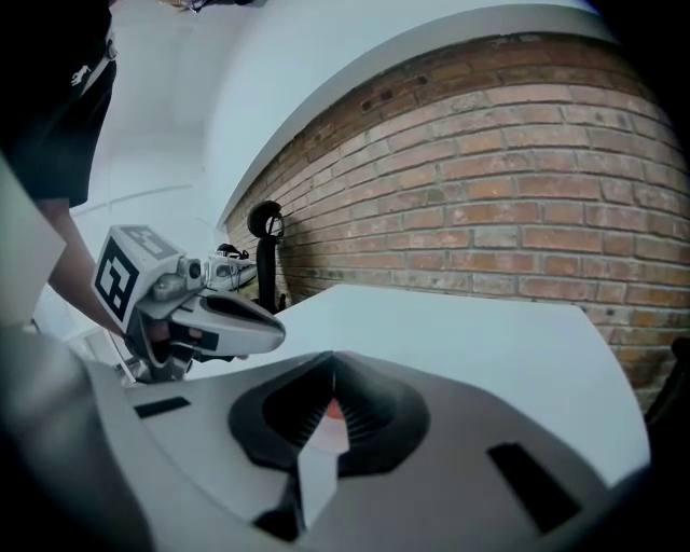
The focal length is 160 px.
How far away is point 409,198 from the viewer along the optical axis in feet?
1.379

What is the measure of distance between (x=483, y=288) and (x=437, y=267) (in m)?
0.139

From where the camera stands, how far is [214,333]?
102 millimetres

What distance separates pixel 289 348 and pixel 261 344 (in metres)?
0.234

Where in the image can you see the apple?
(334,410)

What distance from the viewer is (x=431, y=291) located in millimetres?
454

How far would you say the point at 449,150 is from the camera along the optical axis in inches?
12.06

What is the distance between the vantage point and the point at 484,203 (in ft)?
0.973

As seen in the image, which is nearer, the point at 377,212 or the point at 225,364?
the point at 225,364

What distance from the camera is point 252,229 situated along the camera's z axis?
0.596 m

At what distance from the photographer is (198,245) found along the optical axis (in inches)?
68.17

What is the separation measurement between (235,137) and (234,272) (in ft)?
2.951

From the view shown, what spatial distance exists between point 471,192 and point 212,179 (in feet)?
7.224

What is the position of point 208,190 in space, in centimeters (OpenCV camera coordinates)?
(-175.1, -111.6, 165.5)

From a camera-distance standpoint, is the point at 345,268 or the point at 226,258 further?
the point at 226,258

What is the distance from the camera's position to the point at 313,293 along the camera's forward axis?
2.894ft

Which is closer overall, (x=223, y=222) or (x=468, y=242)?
(x=468, y=242)

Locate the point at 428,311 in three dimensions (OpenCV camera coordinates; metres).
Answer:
(0.217, 0.090, 0.371)
